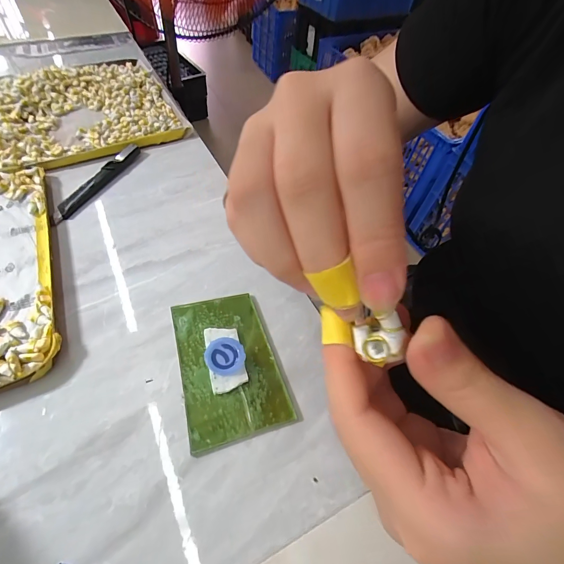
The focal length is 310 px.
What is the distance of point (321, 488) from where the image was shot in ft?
0.628

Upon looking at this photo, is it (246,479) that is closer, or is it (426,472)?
(426,472)

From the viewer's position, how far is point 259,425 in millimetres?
203

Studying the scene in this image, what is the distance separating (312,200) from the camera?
9.4 cm

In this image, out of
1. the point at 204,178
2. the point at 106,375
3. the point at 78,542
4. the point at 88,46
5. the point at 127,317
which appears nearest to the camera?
the point at 78,542

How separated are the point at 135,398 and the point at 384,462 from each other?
16.7cm

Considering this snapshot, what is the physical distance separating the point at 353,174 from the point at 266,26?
2360 mm

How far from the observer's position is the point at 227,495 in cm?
18.3

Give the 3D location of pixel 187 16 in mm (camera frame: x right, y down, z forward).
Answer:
(-191, -532, 598)

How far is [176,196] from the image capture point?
321 mm

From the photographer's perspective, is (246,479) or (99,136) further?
(99,136)

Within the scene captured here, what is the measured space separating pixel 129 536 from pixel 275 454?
9.0 cm

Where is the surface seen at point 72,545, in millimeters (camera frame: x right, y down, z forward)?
(-111, 139, 160)

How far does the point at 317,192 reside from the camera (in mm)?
93

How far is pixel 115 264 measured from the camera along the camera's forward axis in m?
0.262

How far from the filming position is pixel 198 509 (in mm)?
177

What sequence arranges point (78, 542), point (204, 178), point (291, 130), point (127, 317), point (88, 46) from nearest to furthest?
point (291, 130), point (78, 542), point (127, 317), point (204, 178), point (88, 46)

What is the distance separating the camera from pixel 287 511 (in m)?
0.183

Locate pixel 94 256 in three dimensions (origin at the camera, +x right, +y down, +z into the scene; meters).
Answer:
(-0.168, -0.023, 0.264)

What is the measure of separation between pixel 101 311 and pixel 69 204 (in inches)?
5.20

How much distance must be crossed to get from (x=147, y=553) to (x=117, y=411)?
7.8 centimetres

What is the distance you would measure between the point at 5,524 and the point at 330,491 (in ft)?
0.591

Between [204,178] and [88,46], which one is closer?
[204,178]
